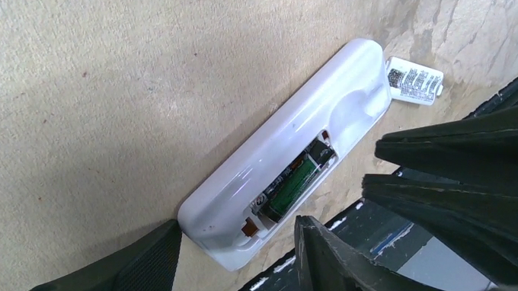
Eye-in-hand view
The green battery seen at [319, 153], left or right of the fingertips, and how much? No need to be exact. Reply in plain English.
About 4 cm to the right.

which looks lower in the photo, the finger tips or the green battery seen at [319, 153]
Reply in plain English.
In the photo, the finger tips appear lower than the green battery seen at [319, 153].

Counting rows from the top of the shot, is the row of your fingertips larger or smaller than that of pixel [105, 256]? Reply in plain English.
The row number is smaller for the fingertips.

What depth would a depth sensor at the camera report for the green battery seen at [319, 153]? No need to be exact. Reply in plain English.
15 cm from the camera.

